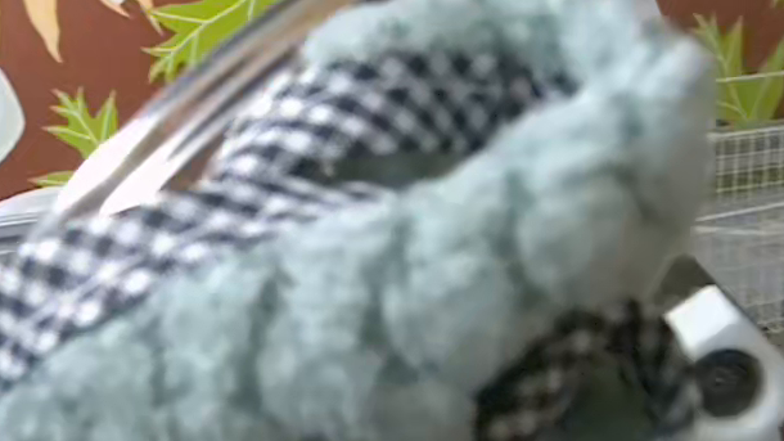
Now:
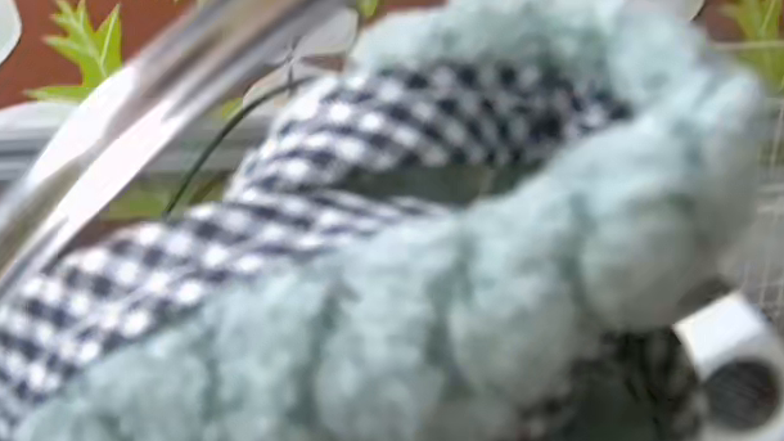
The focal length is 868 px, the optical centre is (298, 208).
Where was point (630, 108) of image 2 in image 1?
moved
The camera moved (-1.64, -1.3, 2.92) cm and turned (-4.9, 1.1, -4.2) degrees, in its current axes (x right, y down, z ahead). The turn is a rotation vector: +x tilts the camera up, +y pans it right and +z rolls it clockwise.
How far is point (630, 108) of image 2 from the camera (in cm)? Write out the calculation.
Match in image 1: it moved, so can't triangulate
Estimated depth ~ 6.8 cm
